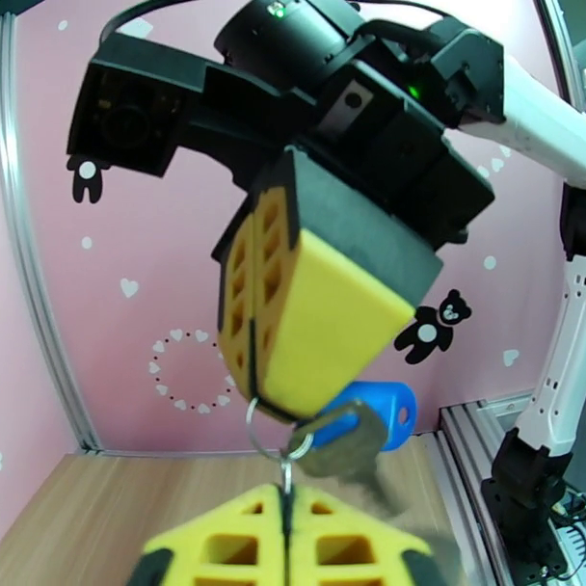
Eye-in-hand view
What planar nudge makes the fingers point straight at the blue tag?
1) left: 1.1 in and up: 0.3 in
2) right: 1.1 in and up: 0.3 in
2) right: 1.1 in and up: 0.3 in

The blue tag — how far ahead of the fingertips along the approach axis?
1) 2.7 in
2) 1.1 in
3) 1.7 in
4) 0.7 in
2) 1.1 in

